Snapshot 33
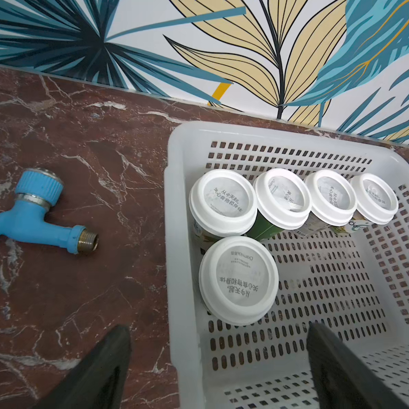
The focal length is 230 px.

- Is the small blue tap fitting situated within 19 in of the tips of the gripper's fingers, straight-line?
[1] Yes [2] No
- 1
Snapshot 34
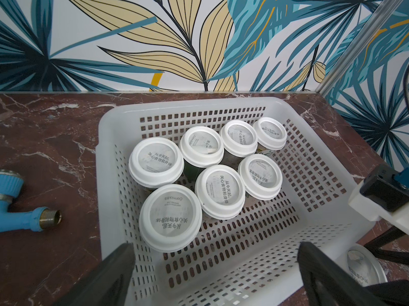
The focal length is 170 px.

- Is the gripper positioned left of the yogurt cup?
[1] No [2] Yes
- 1
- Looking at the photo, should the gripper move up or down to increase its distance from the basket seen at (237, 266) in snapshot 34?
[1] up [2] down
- 1
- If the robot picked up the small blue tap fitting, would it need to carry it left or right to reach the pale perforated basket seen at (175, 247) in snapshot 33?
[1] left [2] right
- 2
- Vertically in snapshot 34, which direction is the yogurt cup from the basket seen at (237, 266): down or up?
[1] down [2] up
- 2
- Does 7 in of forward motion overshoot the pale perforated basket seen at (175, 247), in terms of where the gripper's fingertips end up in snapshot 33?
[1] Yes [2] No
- 1
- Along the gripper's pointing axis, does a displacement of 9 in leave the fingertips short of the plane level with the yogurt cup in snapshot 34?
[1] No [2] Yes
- 1
